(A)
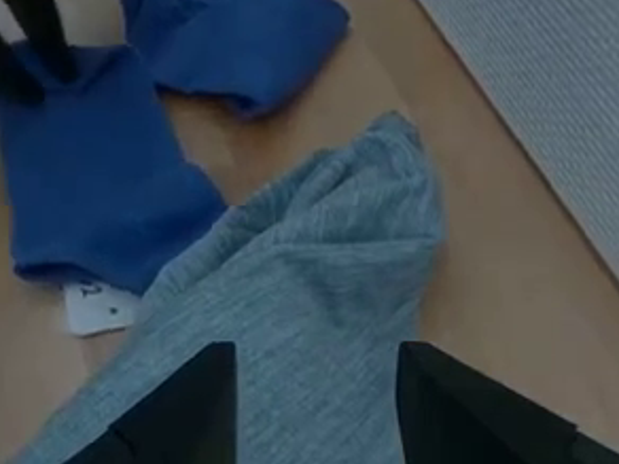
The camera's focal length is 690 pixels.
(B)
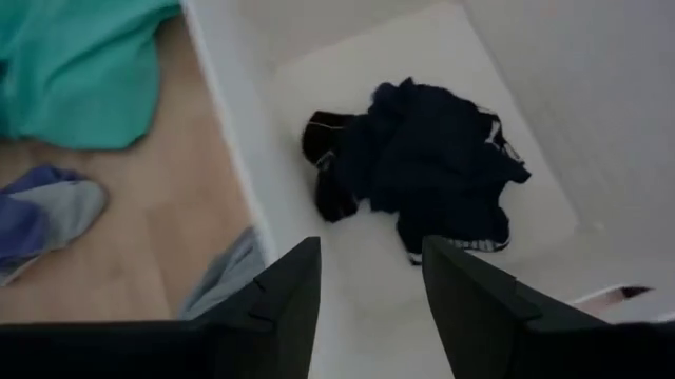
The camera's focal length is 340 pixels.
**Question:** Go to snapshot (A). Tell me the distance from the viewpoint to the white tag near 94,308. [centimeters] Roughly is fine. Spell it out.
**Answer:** Twenty-seven centimetres

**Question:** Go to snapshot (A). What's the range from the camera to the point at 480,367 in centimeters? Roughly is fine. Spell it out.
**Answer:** Twenty-seven centimetres

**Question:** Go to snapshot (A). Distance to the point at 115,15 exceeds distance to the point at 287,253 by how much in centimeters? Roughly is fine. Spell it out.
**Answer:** Fourteen centimetres

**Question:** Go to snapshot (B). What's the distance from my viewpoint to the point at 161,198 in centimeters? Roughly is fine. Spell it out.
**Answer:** Forty-three centimetres

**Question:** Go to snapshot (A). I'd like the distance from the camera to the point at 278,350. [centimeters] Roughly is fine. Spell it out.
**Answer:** Twenty-one centimetres

